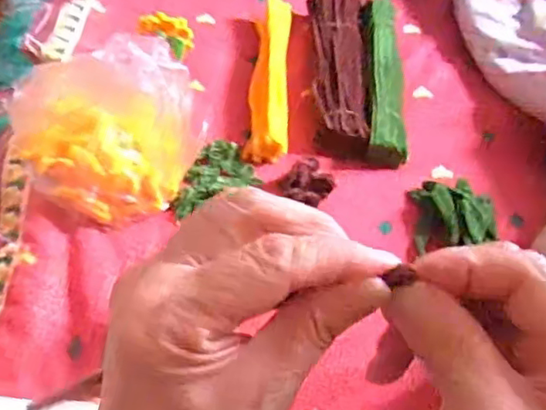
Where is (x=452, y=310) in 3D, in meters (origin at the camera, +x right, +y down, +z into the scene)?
(0.058, 0.034, 0.195)

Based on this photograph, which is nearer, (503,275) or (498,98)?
(503,275)

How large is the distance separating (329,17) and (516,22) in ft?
0.862

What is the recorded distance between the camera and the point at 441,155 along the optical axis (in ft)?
2.542

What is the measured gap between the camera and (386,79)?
0.773m

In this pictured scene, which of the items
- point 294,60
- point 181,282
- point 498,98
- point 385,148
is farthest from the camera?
point 294,60

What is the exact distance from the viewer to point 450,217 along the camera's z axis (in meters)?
0.661

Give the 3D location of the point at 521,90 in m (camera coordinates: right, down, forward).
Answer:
(0.319, -0.147, 0.769)

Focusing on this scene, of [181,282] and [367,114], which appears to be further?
[367,114]

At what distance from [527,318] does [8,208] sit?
1.912ft

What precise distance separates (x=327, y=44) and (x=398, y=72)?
10.3cm

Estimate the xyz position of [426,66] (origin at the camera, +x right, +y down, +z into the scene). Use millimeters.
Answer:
(221, -198, 863)

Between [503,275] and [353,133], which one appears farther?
[353,133]

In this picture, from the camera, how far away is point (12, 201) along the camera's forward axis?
2.129 feet

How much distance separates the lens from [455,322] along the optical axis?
19.4 cm

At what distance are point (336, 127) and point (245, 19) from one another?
284mm

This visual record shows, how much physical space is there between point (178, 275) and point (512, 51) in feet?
2.460

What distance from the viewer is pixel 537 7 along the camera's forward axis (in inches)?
33.01

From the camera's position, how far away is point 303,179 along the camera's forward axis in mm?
708

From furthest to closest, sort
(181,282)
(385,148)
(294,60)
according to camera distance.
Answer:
(294,60)
(385,148)
(181,282)

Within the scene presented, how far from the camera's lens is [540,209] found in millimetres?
716

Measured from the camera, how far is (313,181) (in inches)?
27.97

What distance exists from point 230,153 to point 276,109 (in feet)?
0.269
